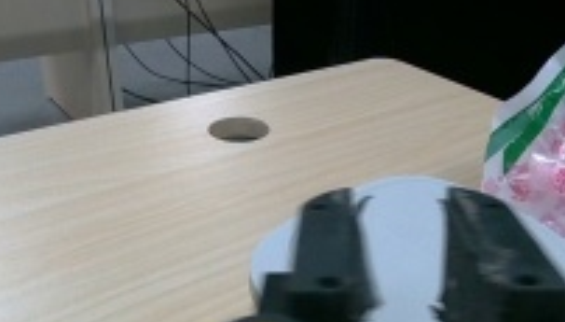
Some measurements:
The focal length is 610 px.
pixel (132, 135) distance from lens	484 mm
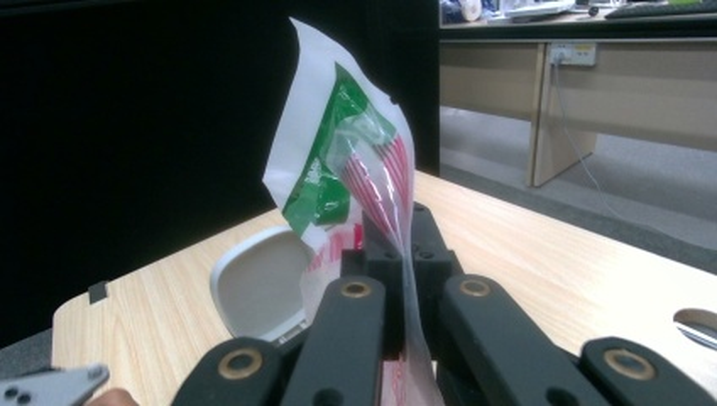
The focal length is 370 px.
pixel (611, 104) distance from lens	1350 mm
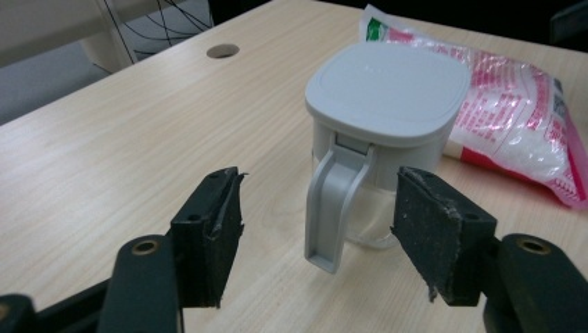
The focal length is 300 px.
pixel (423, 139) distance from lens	126 mm
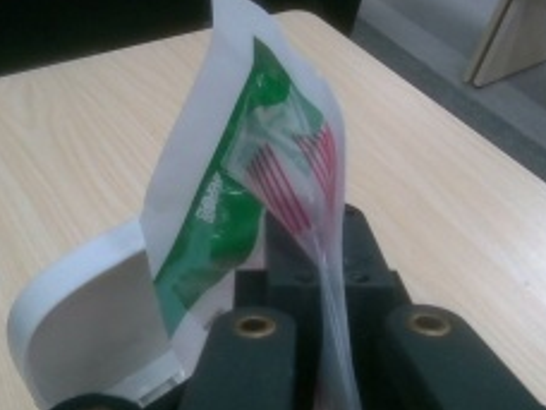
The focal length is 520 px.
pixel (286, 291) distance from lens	79 mm
